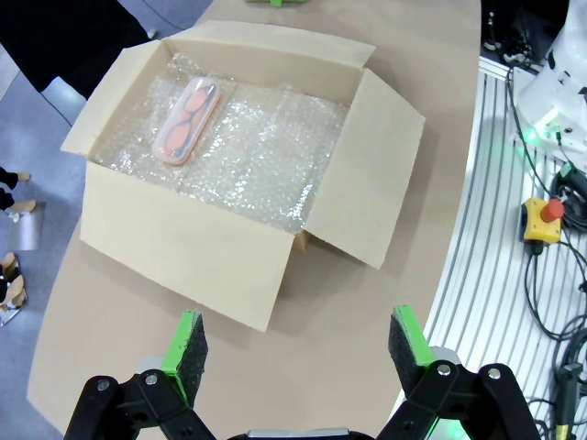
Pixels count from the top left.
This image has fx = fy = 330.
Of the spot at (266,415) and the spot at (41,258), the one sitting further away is the spot at (41,258).
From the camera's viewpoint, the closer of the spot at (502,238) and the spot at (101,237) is the spot at (101,237).
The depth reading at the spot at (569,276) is 52.7 centimeters.
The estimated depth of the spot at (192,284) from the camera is 40.9 centimeters.
